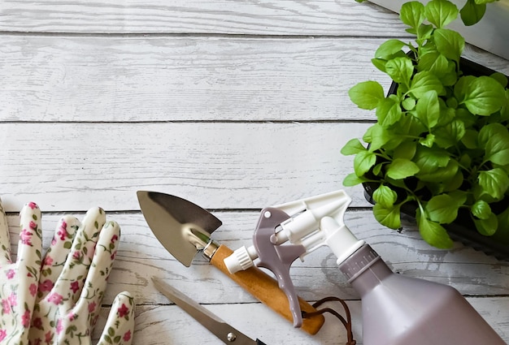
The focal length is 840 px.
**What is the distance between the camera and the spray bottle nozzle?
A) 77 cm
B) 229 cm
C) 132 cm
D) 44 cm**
A

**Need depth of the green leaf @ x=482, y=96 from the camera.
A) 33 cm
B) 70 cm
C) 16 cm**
B

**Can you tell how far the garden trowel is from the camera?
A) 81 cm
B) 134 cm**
A

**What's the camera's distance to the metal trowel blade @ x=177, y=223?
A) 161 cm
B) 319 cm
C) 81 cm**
C

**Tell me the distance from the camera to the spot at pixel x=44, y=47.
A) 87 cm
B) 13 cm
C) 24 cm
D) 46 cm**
A

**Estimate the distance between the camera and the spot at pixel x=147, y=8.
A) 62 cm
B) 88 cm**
B

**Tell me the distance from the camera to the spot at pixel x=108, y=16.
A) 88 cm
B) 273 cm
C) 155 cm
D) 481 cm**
A

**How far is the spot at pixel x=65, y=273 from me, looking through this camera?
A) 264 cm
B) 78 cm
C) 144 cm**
B

